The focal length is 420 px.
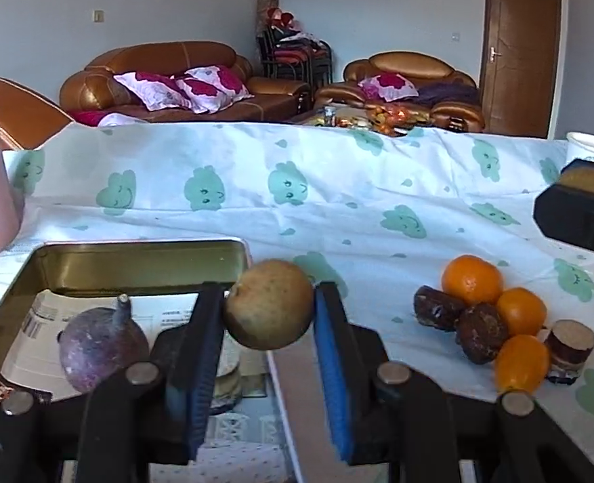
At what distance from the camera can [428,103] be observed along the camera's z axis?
338.5 cm

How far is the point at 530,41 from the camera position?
3482mm

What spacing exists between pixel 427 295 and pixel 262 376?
0.118 metres

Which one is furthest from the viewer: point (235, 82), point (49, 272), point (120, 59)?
point (235, 82)

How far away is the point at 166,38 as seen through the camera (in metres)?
3.089

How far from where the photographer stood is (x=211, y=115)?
256.8 cm

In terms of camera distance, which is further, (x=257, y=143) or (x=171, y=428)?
(x=257, y=143)

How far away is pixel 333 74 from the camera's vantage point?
4328mm

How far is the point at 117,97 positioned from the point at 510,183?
7.759ft

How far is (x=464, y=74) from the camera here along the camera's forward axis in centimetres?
359.6

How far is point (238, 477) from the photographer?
167 millimetres

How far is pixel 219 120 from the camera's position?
2.547 meters

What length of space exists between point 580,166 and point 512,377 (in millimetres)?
129

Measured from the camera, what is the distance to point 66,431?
0.066 m

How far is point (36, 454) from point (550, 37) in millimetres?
4805

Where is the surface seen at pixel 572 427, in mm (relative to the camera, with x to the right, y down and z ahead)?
(161, 113, 185)

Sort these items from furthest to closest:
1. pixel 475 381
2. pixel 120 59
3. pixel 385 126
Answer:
pixel 120 59 > pixel 385 126 > pixel 475 381

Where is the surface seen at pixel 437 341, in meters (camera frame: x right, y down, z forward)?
(0.094, 0.068, 0.261)

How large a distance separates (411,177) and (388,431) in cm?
45.0

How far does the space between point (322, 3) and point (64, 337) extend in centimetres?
476.7

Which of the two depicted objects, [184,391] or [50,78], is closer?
[184,391]

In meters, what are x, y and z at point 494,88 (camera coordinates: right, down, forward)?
(2.137, -1.553, 3.830)

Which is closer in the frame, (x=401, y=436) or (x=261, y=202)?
(x=401, y=436)
